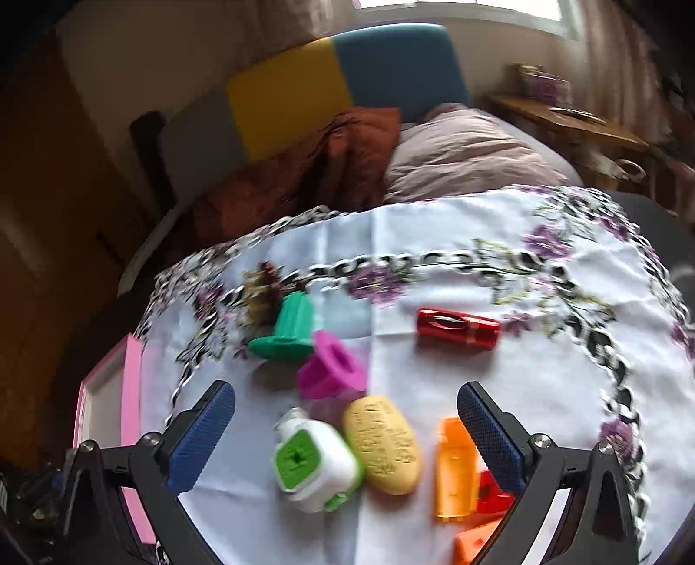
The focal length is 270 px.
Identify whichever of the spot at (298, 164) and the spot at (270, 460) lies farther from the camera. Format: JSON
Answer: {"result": "spot at (298, 164)"}
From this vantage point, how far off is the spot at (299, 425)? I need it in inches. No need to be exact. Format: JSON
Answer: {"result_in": 6}
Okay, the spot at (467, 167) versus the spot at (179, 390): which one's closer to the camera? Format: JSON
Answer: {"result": "spot at (179, 390)"}
